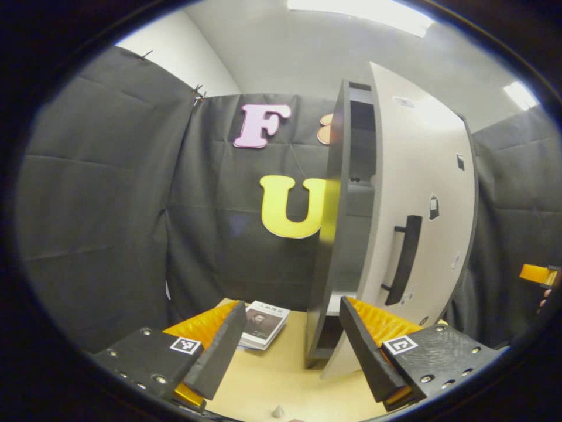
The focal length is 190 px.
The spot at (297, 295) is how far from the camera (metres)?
0.895 metres.
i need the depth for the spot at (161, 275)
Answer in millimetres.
842 millimetres.
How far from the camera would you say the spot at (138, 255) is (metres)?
0.716 metres.
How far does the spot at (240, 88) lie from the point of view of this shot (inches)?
83.9 inches.
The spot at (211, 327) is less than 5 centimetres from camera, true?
No.
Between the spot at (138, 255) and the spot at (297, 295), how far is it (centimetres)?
86.9 centimetres.
